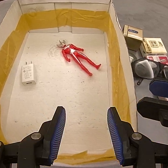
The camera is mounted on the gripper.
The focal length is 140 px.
Prompt: Find which of the white cardboard box at (121, 40) and the white charger at (28, 74) lies farther from the camera.
Response: The white charger is further away.

Prompt: Please report the distance between the lens and the surface at (103, 127).
Response: About 25.5 centimetres from the camera.

Prompt: Give me the range from the camera to the gold box at (132, 33).
Response: 30.1 centimetres.

Prompt: From where this photo was taken, how far away is the surface at (30, 86)?
Response: It's roughly 28.4 centimetres from the lens.

Prompt: Say which is nearer to the lens: the surface at (106, 38) or the surface at (55, 99).
Response: Looks like the surface at (55, 99).

Prompt: Tell me the distance from the viewpoint to the surface at (18, 69).
Response: It's 29.8 centimetres away.

